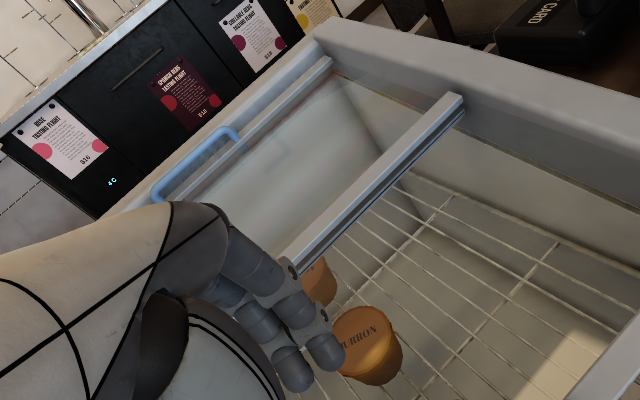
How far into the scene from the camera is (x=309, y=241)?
1.348 ft

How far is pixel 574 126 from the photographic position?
1.168 ft

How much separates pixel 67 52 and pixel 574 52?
2.52 meters

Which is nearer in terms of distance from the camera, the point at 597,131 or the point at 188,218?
the point at 188,218

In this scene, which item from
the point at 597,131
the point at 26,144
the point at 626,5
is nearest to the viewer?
the point at 597,131

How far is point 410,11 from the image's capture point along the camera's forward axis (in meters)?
1.30

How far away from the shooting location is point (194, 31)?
5.962 feet

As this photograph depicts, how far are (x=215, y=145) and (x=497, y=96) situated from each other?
395 millimetres

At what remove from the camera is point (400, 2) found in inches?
50.05

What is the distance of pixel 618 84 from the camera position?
1.383 feet

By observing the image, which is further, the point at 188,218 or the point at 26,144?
the point at 26,144

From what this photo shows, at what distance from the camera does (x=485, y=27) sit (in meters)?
1.11

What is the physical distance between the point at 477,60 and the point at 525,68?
5.1 cm

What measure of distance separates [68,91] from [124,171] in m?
0.40

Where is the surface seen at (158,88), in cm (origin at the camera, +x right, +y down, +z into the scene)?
(-72.1, -49.8, 182.7)

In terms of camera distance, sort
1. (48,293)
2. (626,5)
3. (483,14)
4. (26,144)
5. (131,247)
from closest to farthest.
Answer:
1. (48,293)
2. (131,247)
3. (626,5)
4. (483,14)
5. (26,144)

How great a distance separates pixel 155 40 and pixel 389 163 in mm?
1673

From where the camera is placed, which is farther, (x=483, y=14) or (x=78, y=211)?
(x=78, y=211)

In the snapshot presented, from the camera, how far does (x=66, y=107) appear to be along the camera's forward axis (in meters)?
1.70

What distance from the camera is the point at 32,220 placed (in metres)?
1.83

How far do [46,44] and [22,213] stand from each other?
0.97 m

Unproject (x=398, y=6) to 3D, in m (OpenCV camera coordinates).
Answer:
(0.245, -0.603, 1.274)

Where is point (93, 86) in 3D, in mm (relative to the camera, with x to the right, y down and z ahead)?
(-946, -474, 1708)
